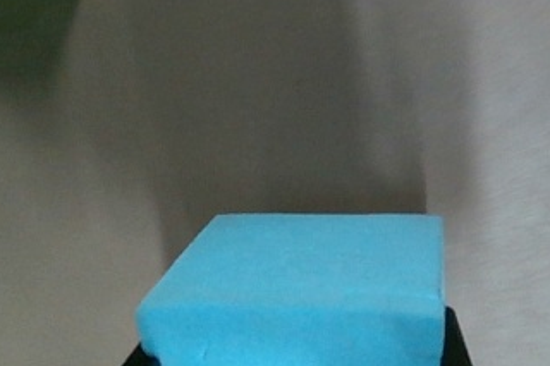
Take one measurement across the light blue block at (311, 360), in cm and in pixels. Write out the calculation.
Actual size ≈ 5.3 cm
Opposite edges: (160, 360), (439, 360)
Size in the image = 439 − 160 = 279 px
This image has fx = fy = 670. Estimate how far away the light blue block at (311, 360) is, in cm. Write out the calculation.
Distance = focal length × actual size / size in the image = 670 × 5.3 / 279 = 12.7 cm
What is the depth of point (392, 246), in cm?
15.6
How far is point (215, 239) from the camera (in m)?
0.158
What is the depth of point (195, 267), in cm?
14.0
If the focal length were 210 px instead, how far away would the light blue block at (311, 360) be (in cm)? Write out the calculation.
Distance = focal length × actual size / size in the image = 210 × 5.3 / 279 = 4.0 cm
